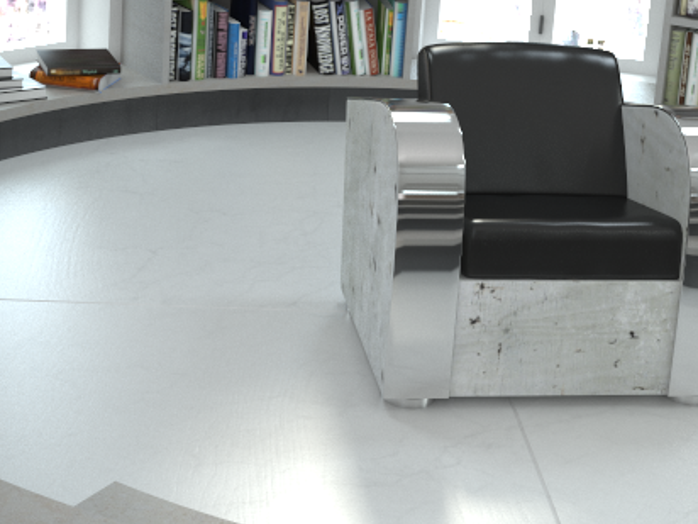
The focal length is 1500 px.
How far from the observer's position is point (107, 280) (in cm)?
404

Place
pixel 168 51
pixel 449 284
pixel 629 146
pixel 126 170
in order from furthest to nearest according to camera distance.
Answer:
pixel 168 51, pixel 126 170, pixel 629 146, pixel 449 284

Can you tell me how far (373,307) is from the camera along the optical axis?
11.6ft

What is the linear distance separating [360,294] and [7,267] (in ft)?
3.35

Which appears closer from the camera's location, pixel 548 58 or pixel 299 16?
pixel 548 58

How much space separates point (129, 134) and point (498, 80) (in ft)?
6.29

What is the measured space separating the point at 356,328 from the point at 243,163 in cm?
145

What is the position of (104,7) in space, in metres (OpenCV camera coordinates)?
(-0.91, -0.94, 5.49)

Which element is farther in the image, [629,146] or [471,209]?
[629,146]

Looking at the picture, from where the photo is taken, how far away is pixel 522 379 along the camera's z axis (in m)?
3.47

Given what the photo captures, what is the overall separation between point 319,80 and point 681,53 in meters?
1.33

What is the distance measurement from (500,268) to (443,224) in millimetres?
180

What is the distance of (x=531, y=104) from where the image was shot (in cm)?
378

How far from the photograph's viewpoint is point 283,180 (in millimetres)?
4941

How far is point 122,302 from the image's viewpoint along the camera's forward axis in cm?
391

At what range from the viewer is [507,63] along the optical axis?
3794 mm

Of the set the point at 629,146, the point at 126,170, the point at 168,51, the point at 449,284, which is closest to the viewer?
the point at 449,284

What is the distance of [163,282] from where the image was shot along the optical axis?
4.06 metres

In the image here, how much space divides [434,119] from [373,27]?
2.30 meters

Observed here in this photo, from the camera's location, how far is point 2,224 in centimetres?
438

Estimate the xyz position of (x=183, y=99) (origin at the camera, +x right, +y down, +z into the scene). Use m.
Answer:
(-0.60, -0.58, 5.38)

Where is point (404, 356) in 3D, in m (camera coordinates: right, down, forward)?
(0.12, 0.21, 3.40)

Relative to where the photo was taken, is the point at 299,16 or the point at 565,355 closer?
the point at 565,355
